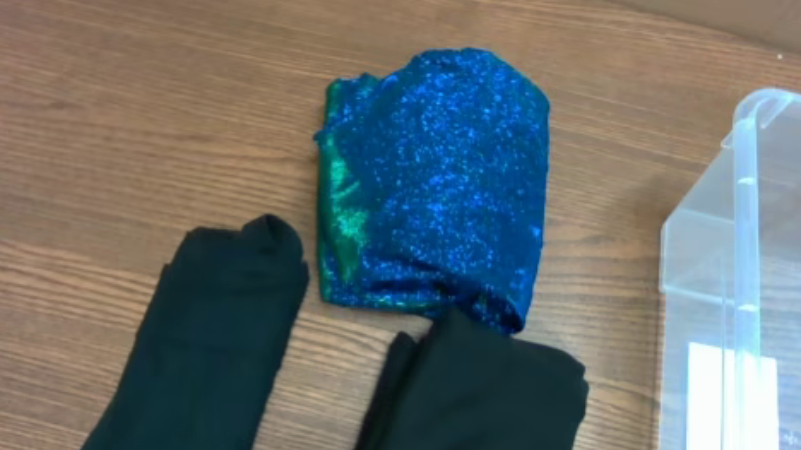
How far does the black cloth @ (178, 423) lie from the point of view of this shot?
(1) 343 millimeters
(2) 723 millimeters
1

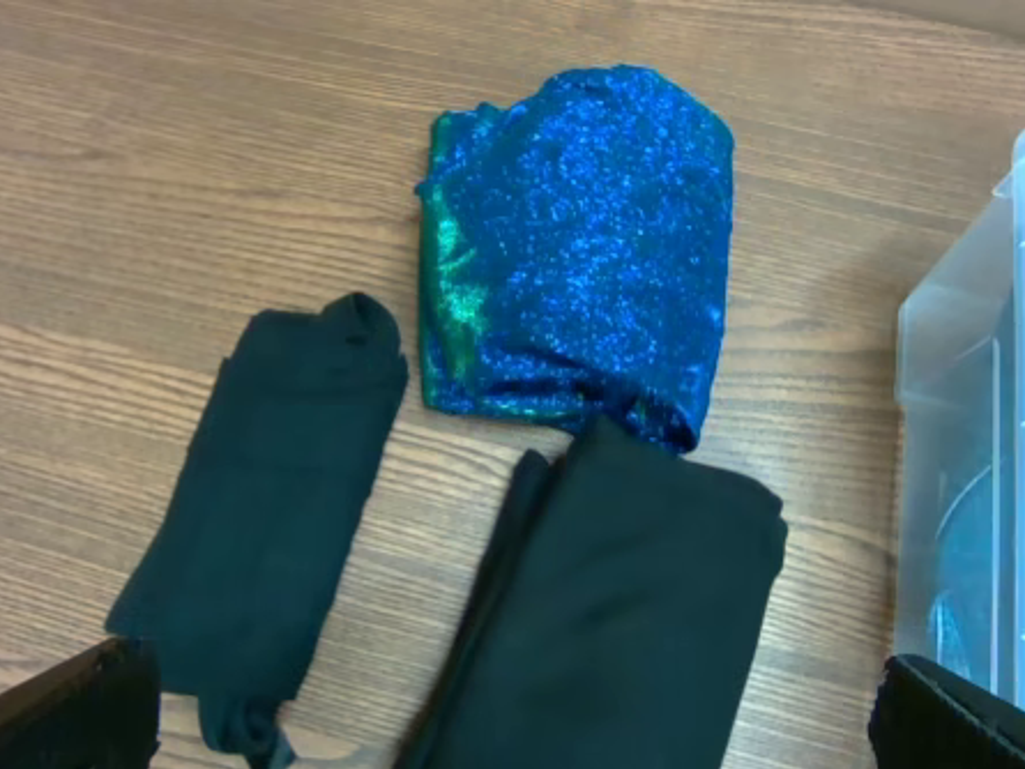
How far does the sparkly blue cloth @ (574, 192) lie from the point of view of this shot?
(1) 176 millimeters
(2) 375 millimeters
2

